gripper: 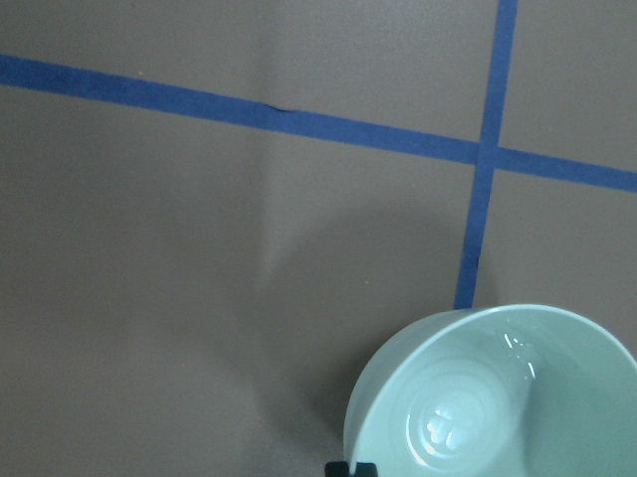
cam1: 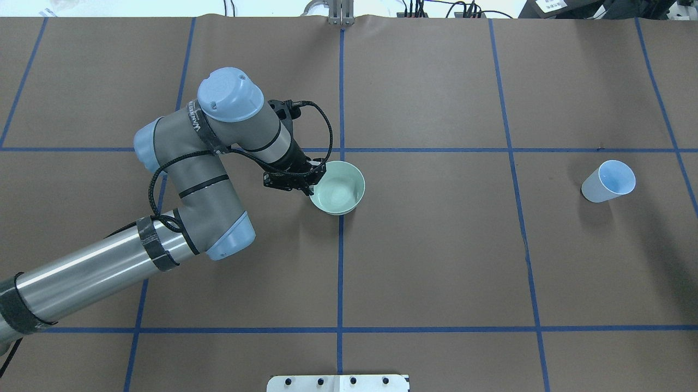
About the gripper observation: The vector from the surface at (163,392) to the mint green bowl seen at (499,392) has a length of 15 cm.
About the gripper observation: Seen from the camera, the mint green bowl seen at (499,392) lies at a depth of 21 cm.
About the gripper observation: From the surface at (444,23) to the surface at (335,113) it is 6 cm.
